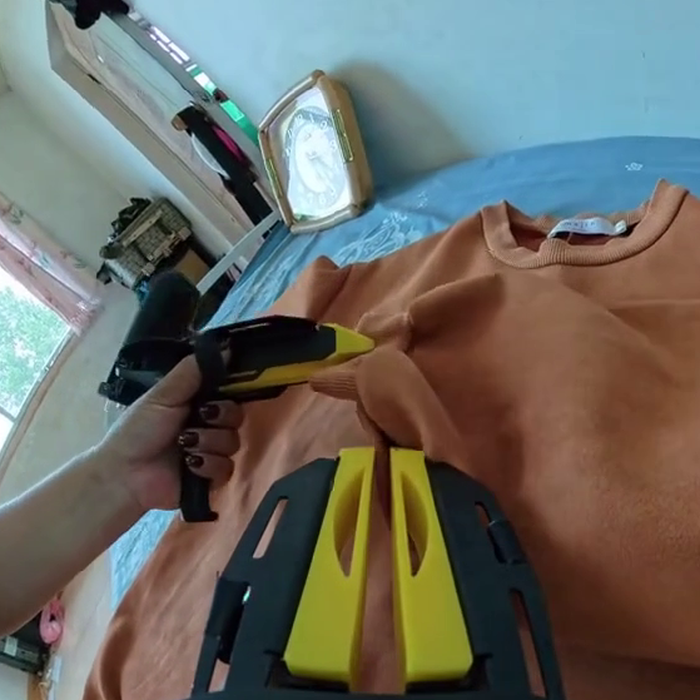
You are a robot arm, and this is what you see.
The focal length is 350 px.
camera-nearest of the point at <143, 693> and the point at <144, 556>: point at <143, 693>
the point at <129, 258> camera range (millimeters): 2405
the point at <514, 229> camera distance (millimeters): 421
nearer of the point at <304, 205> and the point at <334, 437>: point at <334, 437>
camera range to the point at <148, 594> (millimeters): 353
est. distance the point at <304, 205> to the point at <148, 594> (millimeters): 1176
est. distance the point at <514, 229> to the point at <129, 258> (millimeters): 2763
